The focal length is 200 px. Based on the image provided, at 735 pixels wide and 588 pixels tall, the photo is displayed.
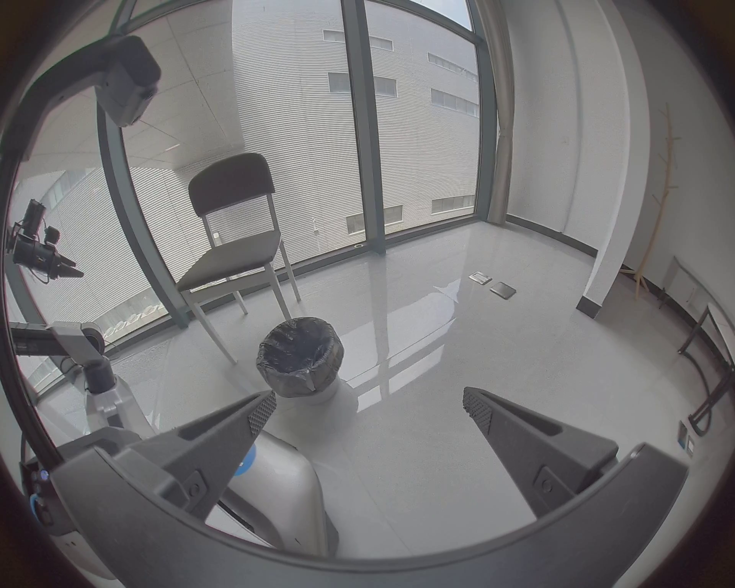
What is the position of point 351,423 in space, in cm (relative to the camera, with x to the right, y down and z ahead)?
(-4.9, 41.9, 57.2)

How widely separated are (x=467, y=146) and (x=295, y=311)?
220.2 cm

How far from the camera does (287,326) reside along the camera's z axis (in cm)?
61.6

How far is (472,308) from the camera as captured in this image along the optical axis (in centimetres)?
94.1

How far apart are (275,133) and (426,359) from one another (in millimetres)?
1442

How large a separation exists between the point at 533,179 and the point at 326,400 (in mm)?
2694

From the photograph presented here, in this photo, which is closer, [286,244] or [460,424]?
[460,424]

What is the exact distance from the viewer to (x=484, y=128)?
1.507 meters

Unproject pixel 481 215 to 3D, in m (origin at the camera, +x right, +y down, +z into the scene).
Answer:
(1.358, -0.936, 2.060)

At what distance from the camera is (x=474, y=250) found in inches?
57.44

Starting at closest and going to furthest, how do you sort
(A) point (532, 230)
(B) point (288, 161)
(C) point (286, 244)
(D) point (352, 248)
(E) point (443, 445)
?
(E) point (443, 445) → (B) point (288, 161) → (C) point (286, 244) → (D) point (352, 248) → (A) point (532, 230)

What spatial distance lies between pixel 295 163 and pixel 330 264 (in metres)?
0.731

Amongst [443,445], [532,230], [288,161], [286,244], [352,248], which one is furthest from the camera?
[532,230]

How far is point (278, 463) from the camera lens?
11.61 inches

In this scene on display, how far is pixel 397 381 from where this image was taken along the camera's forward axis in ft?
2.227

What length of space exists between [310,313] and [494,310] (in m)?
0.966

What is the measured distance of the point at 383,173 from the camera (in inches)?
53.30

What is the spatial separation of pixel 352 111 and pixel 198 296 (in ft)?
4.581

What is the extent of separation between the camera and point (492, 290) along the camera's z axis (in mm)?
1038

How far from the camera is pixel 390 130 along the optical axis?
119.8 cm

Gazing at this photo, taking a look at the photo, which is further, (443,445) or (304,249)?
(304,249)

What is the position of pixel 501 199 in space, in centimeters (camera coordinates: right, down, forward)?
(146.2, -103.0, 176.8)

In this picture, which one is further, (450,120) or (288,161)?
(450,120)
